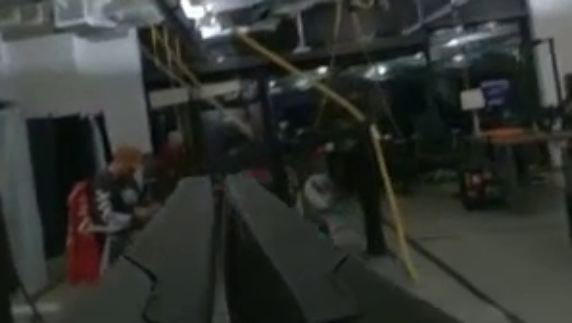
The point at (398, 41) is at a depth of 5.9 meters.
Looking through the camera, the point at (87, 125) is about 5.1 meters away.
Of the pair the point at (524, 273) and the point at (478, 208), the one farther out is the point at (478, 208).
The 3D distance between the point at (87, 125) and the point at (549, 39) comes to 4.1 meters.
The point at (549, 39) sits 5.9 meters from the camera.
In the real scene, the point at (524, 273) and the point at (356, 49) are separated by 2.3 meters, point to point.
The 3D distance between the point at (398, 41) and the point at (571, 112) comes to 1.5 meters.
